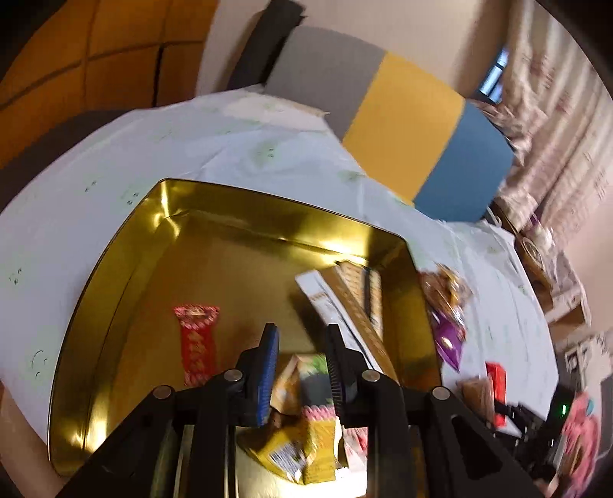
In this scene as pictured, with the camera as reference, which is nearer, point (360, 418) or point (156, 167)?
point (360, 418)

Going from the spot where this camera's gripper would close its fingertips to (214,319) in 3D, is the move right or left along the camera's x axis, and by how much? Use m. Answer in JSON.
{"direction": "left", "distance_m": 0.067}

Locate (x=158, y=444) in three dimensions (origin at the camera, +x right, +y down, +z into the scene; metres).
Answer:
(-0.036, 0.045, 0.039)

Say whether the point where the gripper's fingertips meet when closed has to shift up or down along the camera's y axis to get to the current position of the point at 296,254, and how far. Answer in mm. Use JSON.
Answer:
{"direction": "up", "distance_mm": 49}

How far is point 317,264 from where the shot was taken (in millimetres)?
253

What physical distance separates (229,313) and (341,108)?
87.2cm

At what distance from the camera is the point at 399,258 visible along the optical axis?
24.8 cm

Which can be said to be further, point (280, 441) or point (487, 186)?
point (487, 186)

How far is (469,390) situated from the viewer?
20.4cm

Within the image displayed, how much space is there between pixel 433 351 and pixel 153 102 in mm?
1257

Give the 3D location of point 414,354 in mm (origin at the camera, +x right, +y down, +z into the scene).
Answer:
(105, 81, 190)

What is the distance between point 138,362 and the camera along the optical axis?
0.462 feet

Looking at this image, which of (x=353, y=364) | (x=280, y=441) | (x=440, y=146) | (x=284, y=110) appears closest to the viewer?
(x=353, y=364)

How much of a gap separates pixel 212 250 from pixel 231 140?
0.768ft

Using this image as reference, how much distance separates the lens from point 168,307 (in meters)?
0.176

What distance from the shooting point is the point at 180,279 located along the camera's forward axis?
0.194 metres

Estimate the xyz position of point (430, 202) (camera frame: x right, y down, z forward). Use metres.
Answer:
(0.565, -0.287, 0.890)

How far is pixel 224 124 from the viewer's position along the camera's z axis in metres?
0.392

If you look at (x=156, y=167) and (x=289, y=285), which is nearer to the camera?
(x=289, y=285)

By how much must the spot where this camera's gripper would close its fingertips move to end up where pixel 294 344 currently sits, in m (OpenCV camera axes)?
(-0.005, 0.031, 0.063)

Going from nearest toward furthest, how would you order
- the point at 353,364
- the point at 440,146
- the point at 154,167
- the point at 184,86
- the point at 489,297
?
1. the point at 353,364
2. the point at 154,167
3. the point at 489,297
4. the point at 440,146
5. the point at 184,86

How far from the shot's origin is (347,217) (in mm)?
236

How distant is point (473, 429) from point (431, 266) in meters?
0.336

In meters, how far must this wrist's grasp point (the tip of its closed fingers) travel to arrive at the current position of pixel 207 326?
0.078

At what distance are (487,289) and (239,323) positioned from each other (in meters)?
0.487

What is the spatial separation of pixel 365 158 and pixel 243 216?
78.5 cm

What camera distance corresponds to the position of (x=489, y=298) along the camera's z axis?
1.216 ft
